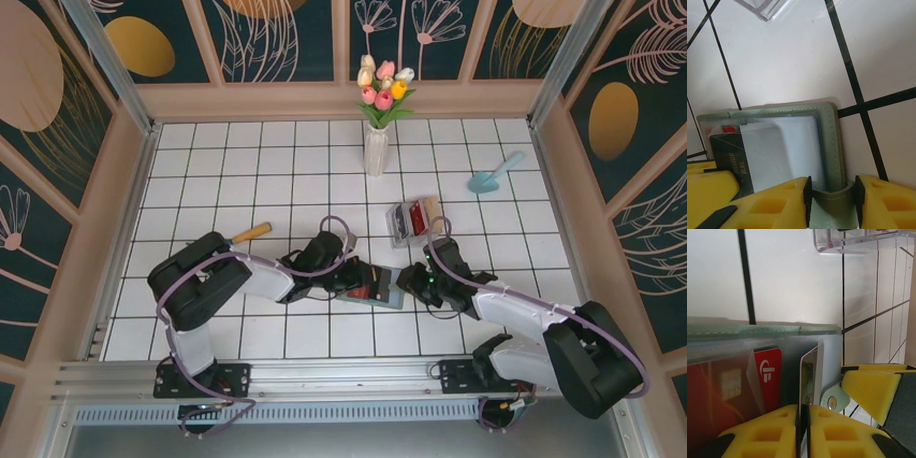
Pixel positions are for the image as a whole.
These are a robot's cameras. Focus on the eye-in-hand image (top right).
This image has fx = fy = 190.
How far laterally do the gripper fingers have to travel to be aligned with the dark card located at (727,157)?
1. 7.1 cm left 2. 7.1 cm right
1

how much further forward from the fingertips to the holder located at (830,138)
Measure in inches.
0.4 in

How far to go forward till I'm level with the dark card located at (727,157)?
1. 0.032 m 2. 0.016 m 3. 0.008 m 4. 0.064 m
1

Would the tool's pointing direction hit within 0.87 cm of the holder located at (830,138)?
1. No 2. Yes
1

